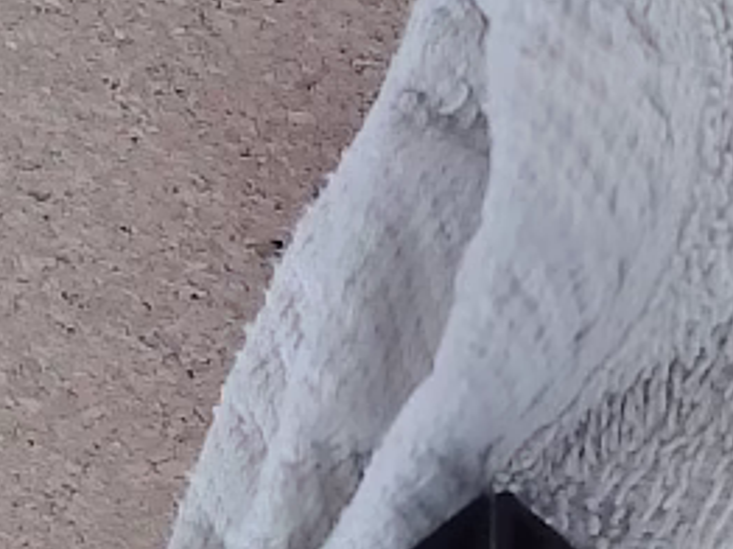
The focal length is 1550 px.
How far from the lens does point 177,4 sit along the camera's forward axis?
164mm

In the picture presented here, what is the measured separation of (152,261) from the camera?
0.17 metres

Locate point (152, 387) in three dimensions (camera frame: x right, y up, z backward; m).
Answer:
(-0.023, -0.012, -0.167)

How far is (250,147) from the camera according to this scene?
16.4cm

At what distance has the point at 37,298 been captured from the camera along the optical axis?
0.17 metres

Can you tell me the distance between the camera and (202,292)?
166mm

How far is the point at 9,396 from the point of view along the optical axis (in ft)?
0.55

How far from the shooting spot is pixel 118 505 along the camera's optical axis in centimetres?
16.8

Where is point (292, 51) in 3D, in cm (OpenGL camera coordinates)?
(-0.8, 2.4, -16.3)

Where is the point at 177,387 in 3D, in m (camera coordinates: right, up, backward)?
(-0.021, -0.012, -0.166)

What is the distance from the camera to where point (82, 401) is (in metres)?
0.17

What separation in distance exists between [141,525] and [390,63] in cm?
5.7

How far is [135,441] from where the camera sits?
6.59 inches
